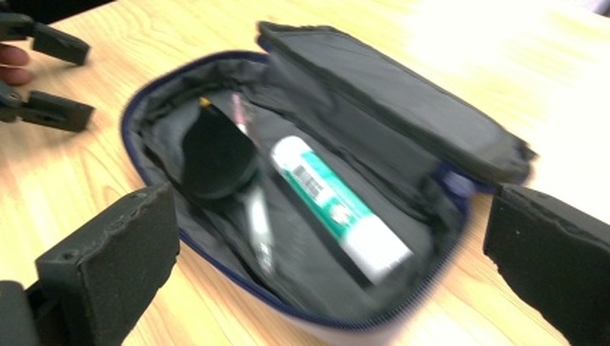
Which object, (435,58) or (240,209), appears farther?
(435,58)

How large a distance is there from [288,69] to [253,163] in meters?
0.082

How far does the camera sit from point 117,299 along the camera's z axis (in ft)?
0.204

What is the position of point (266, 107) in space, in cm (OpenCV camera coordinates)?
(-2.9, -5.1, 24.5)

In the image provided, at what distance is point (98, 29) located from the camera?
34.1cm

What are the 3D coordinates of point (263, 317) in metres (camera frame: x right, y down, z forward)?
(-0.021, 0.077, 0.165)

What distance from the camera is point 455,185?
164mm

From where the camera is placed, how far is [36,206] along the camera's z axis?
21.0 centimetres

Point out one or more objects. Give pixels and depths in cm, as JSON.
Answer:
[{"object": "thin silvery stick", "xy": [256, 212], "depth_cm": 17.9}, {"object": "tube", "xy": [331, 206], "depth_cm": 16.8}, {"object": "pouch", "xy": [423, 144], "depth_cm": 17.1}]

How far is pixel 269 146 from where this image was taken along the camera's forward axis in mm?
223

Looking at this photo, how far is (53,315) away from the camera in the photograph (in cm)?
5.3

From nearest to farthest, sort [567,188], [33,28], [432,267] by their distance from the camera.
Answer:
[432,267] < [567,188] < [33,28]

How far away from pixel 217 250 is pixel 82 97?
0.207m

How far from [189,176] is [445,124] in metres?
0.161

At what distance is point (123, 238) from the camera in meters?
0.064

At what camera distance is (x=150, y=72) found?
292mm

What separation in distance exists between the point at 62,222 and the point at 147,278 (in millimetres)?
177

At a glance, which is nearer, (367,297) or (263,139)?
(367,297)
